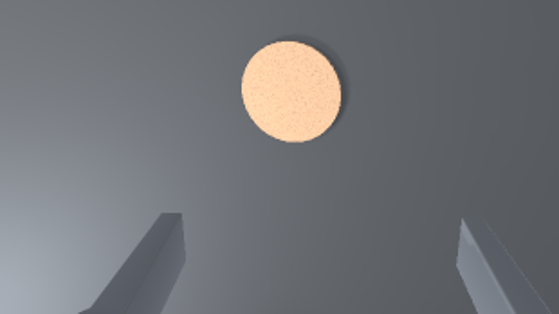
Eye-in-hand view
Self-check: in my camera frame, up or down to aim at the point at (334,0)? Up
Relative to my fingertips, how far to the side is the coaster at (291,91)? 2.7 cm to the left
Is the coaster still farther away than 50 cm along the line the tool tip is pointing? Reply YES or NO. NO
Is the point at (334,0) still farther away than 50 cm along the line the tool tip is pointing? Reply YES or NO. NO
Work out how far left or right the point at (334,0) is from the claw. 0.9 cm to the right
